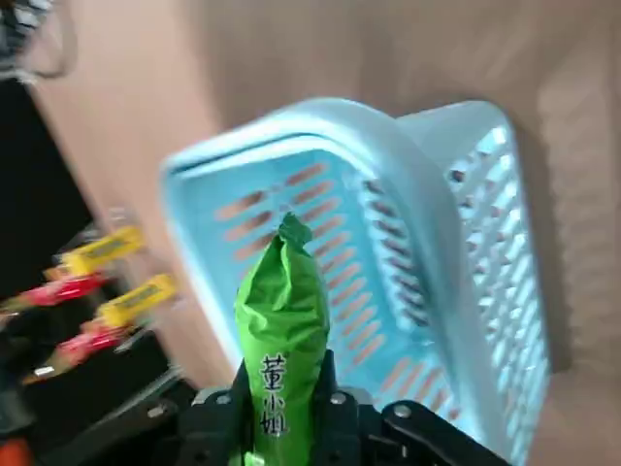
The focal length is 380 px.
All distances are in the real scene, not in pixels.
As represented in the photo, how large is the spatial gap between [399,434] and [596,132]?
23.7 centimetres

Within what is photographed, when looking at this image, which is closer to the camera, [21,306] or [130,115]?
[130,115]

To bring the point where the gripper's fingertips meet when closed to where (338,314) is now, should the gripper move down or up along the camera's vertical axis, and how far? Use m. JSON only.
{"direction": "down", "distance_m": 0.028}

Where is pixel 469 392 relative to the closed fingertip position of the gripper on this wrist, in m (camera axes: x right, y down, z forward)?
(0.075, 0.012, 0.002)

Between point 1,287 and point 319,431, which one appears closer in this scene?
point 319,431

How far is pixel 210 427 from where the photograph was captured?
9.3 centimetres

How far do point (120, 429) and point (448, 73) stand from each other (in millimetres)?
291

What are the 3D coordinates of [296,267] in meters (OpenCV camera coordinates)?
(-0.005, 0.011, 0.124)

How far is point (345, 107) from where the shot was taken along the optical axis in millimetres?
141

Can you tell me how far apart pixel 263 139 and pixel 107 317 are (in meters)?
0.901

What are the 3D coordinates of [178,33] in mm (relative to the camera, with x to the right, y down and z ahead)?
(-175, -262, 486)

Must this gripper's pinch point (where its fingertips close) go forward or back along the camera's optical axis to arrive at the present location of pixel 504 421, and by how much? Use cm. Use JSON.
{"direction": "forward", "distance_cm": 3.1}

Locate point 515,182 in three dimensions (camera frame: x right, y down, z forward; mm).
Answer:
(141, -37, 259)

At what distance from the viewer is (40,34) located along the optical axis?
2.769 ft

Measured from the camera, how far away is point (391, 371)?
1.356 ft

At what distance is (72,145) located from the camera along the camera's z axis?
42.30 inches

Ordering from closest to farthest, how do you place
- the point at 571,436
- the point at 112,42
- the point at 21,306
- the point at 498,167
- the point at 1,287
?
1. the point at 498,167
2. the point at 571,436
3. the point at 112,42
4. the point at 21,306
5. the point at 1,287

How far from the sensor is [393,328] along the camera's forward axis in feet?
1.424

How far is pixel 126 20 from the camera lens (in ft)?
1.839

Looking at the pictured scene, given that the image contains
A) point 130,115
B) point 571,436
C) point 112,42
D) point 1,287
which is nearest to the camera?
point 571,436

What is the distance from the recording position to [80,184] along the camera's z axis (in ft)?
3.955

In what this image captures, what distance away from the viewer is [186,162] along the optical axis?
23.0 cm

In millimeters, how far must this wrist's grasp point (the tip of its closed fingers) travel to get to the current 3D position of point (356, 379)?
276

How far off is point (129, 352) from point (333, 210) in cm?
130.6

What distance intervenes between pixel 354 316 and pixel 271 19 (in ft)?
1.037

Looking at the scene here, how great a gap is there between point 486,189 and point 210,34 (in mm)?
383
